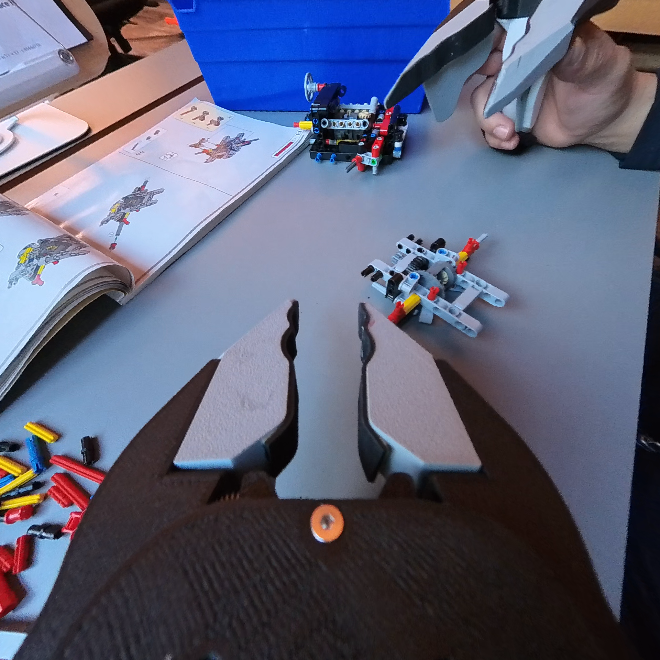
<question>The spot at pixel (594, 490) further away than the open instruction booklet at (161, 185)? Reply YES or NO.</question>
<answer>NO.</answer>
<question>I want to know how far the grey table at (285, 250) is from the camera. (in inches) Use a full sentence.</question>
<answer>The depth of the grey table at (285, 250) is 9.3 in.</answer>
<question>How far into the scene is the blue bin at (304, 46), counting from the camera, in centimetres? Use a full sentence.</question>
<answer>The camera is separated from the blue bin at (304, 46) by 29.6 cm.</answer>
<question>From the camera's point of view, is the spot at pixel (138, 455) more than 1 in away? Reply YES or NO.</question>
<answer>YES.</answer>
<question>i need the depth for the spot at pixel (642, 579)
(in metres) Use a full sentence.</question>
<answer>The spot at pixel (642, 579) appears at a camera distance of 0.173 m.</answer>
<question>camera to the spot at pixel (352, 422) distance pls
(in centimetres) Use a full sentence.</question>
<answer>The spot at pixel (352, 422) lies at roughly 16.3 cm from the camera.</answer>
